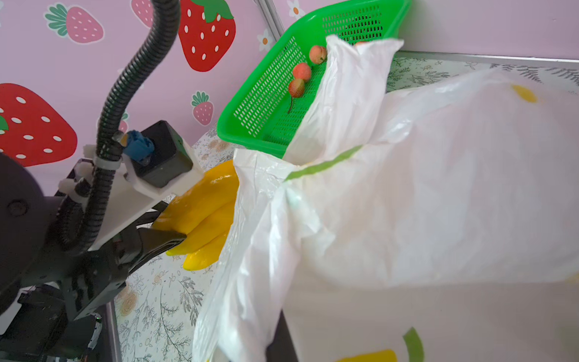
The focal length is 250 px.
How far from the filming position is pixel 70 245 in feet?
0.467

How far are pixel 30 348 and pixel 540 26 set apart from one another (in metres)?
0.821

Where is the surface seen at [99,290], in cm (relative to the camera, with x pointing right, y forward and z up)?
(-13.3, 16.5, -7.1)

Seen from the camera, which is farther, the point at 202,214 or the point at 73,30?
the point at 73,30

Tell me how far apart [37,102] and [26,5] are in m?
0.173

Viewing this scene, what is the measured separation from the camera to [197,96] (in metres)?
0.684

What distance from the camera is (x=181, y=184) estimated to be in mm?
177

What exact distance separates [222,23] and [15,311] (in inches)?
27.33

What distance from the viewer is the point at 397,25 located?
0.406 metres

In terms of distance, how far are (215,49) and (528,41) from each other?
64.2 cm

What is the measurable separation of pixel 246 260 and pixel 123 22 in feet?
2.215

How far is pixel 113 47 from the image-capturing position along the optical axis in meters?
0.518

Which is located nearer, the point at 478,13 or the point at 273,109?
the point at 478,13

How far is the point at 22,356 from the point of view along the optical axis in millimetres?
318

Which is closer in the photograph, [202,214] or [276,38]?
[202,214]

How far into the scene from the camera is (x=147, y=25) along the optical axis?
54.4cm

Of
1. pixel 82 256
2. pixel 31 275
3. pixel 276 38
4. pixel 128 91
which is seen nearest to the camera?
pixel 128 91

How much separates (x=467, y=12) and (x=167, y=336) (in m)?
0.667

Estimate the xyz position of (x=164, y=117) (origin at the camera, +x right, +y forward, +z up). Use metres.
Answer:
(-0.348, 0.646, 0.164)

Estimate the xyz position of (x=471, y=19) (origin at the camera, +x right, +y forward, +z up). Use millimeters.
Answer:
(290, 420, 245)

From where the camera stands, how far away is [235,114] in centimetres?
48.9

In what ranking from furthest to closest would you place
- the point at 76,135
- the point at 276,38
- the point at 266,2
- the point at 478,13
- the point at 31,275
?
the point at 276,38 → the point at 266,2 → the point at 76,135 → the point at 478,13 → the point at 31,275

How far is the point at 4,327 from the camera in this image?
0.297 m
